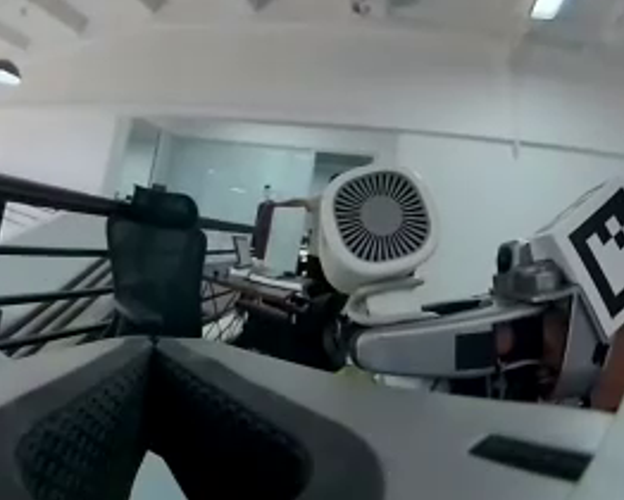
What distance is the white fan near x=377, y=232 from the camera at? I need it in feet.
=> About 0.7 feet.
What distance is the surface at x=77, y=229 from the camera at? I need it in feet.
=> About 8.5 feet.
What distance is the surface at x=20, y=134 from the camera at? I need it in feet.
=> About 14.4 feet.
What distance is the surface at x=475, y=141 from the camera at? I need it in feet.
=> About 12.4 feet.
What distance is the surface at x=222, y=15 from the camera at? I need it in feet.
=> About 12.9 feet.
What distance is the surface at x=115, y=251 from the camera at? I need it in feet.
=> About 4.3 feet.
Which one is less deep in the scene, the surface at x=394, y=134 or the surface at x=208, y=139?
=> The surface at x=394, y=134.
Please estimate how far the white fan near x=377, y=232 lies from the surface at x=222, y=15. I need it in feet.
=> About 15.9 feet.
